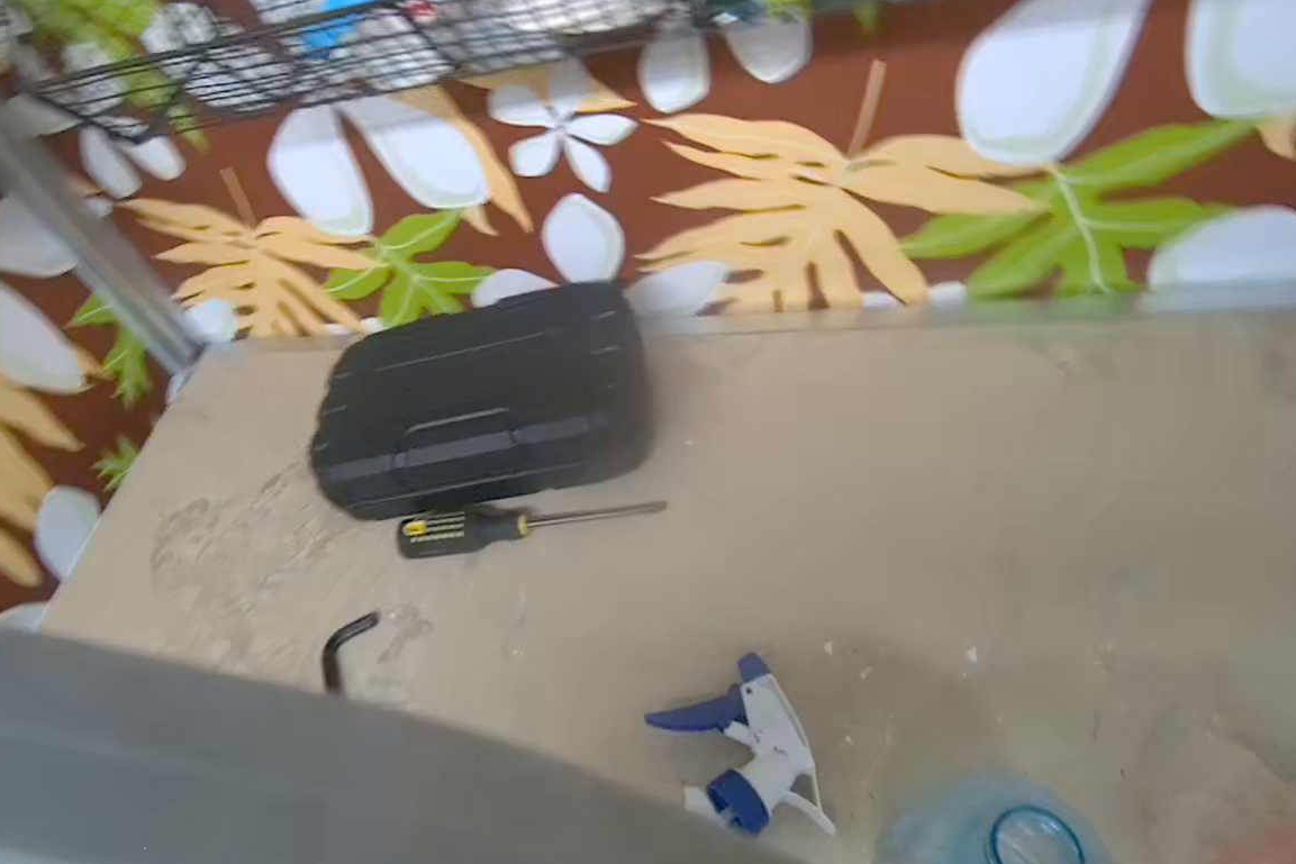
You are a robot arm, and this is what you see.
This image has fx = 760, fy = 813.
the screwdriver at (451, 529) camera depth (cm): 53.0
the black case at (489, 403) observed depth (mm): 522
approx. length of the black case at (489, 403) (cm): 24.4
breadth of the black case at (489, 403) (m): 0.139
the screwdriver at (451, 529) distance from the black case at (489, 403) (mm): 87
